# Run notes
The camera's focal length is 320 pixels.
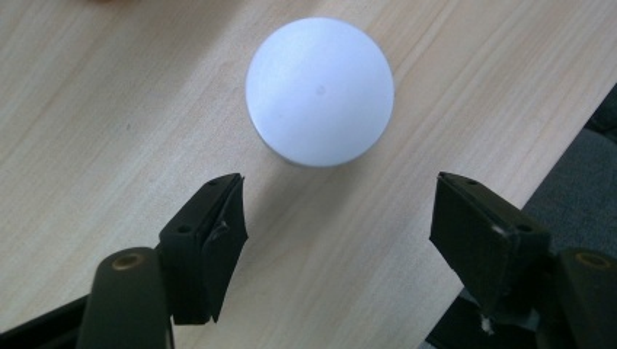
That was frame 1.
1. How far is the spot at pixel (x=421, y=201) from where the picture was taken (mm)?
The camera is 146 mm from the spot at pixel (x=421, y=201).
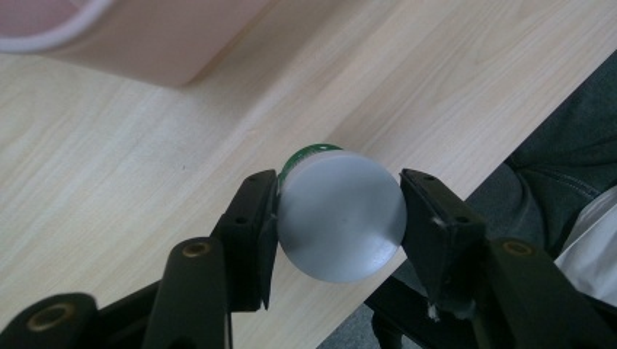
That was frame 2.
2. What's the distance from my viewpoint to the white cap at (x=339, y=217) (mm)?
Close to 94 mm.
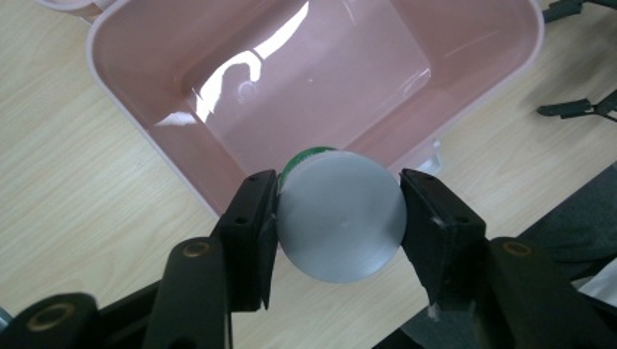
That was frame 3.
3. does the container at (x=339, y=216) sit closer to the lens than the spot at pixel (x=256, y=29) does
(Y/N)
Y
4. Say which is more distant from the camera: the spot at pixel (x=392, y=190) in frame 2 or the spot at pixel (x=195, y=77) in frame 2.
I think the spot at pixel (x=195, y=77) in frame 2.
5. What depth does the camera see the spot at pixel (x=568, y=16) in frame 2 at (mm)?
225 mm from the camera.
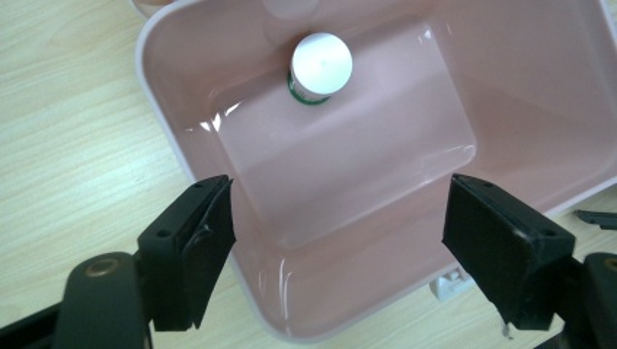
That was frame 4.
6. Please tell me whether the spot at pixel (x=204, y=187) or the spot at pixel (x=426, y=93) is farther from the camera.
The spot at pixel (x=426, y=93) is more distant.
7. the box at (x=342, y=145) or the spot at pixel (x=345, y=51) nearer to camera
The spot at pixel (x=345, y=51), by the look of it.
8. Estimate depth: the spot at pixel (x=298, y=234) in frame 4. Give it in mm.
It's roughly 266 mm from the lens.
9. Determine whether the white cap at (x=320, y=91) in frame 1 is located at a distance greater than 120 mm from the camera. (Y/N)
N
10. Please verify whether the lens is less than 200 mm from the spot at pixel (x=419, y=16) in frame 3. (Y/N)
N
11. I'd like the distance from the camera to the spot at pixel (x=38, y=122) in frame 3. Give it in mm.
The camera is 277 mm from the spot at pixel (x=38, y=122) in frame 3.
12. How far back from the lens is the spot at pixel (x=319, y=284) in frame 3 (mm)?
Close to 327 mm.
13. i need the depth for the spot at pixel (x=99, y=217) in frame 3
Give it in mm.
Its depth is about 295 mm.
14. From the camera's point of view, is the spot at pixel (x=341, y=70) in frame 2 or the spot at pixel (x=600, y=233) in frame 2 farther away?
Farther: the spot at pixel (x=600, y=233) in frame 2
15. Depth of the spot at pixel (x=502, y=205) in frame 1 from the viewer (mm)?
It's about 78 mm away.
